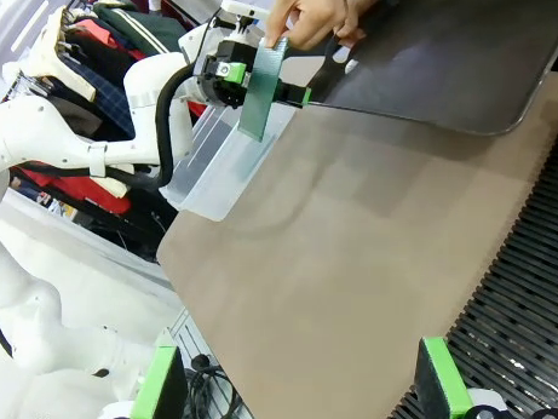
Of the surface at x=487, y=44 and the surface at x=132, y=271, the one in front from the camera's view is the surface at x=487, y=44.
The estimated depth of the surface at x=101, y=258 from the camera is 1915 millimeters.
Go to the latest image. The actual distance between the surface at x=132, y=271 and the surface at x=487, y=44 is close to 1933 millimeters.
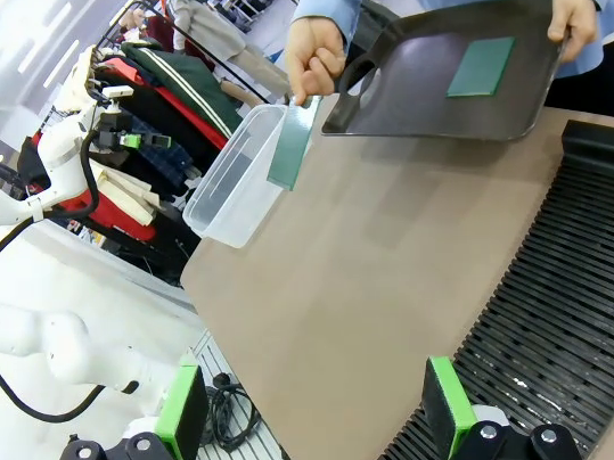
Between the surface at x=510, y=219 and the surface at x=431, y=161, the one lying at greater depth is the surface at x=431, y=161.
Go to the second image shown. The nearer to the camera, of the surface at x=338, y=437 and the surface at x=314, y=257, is the surface at x=338, y=437.
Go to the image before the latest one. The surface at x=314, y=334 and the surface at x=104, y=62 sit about 1500 millimeters from each other.
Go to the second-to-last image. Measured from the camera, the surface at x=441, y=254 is 475 millimeters away.
